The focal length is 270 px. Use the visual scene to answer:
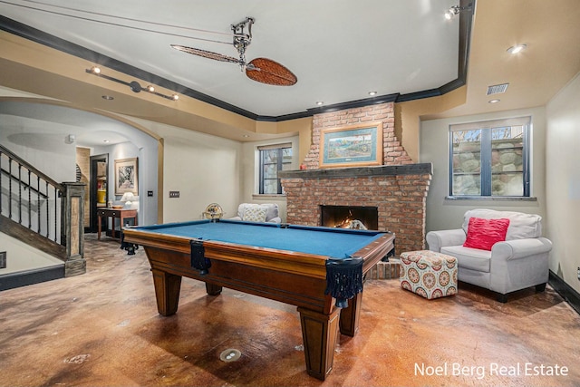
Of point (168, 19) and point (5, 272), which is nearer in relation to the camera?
point (168, 19)

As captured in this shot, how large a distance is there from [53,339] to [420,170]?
4.49 meters

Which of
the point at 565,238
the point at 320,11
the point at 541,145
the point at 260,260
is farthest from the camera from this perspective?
the point at 541,145

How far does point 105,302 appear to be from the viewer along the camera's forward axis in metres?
2.75

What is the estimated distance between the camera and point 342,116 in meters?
4.85

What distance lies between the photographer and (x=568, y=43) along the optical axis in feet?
7.10

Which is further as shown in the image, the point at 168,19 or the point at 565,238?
the point at 565,238

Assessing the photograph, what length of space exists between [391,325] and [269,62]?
2651mm

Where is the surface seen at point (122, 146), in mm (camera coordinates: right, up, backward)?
(-4126, 1163, -6605)

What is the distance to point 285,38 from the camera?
110 inches

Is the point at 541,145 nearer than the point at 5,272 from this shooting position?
No

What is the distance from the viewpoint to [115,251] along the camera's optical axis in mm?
5129

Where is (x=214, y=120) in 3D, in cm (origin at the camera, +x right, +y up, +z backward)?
(-133, 127, -470)

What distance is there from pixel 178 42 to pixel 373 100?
10.1 ft

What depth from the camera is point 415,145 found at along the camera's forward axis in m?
4.35

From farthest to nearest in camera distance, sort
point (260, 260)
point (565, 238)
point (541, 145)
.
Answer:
point (541, 145) → point (565, 238) → point (260, 260)

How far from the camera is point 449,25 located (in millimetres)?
2537

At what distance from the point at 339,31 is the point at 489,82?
5.94 feet

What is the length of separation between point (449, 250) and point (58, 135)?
6343 mm

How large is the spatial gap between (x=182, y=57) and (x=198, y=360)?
314cm

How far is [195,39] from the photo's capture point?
2.84 m

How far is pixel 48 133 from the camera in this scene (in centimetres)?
453

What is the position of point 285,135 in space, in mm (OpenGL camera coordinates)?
(-108, 1259, -5809)
